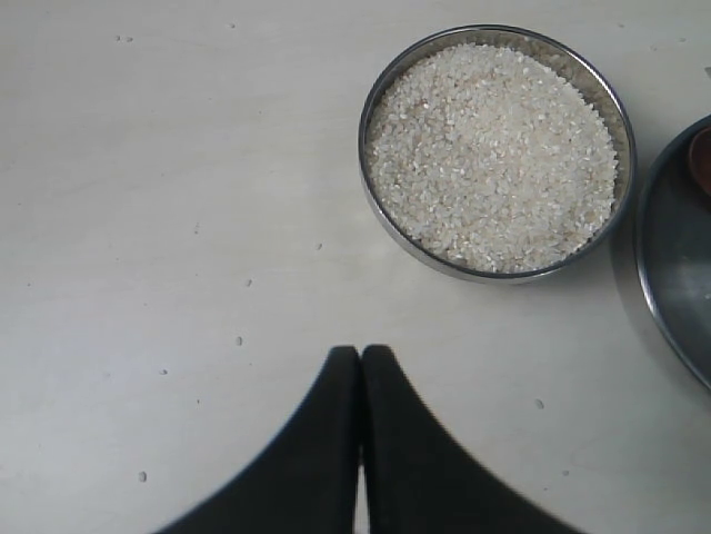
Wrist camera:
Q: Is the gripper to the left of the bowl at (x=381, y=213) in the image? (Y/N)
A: Y
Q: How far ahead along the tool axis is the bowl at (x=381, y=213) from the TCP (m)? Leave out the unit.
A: 0.147
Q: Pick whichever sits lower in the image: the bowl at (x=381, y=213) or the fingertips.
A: the fingertips
